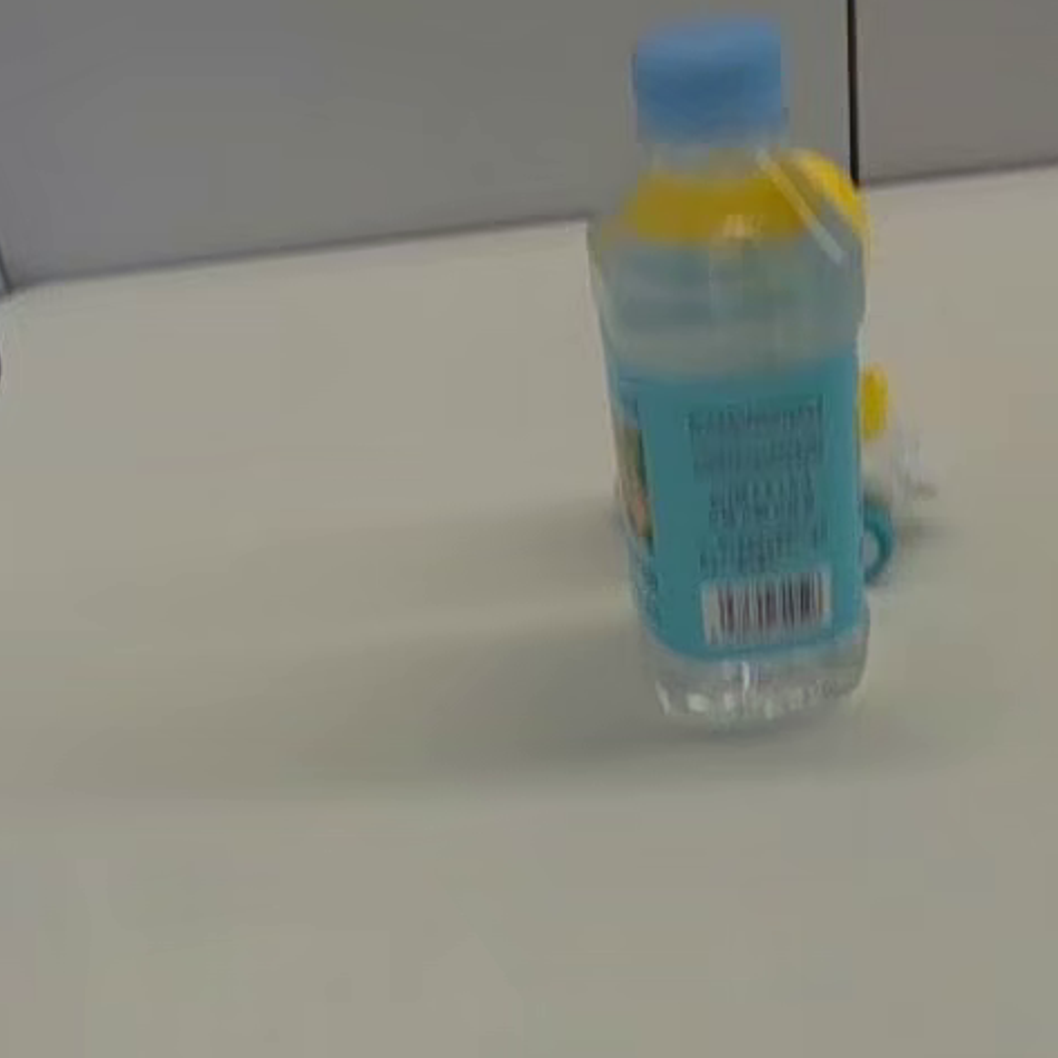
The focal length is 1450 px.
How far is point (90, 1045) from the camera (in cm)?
32.6
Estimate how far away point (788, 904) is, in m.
0.33
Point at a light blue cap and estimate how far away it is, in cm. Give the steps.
Pixel: (705, 59)
Edges: (634, 83), (784, 77)
Size in pixels = √((784 − 634)² + (83 − 77)²) = 150 px
True size ≈ 3.2 cm
Distance from the camera = focal length × true size ÷ size in pixels = 1450 × 3.2 ÷ 150 = 30.9 cm
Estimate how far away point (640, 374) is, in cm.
33.4
